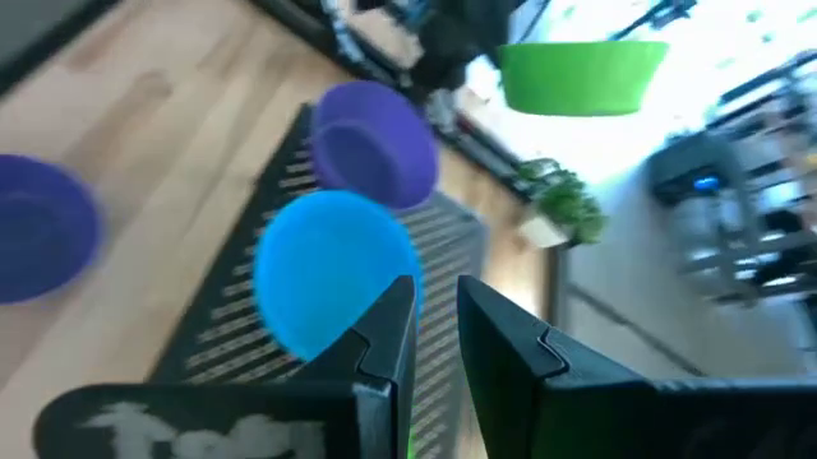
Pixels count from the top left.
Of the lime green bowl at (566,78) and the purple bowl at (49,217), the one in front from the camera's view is the lime green bowl.
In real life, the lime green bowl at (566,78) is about 93 mm long.
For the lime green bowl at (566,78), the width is 43 mm.
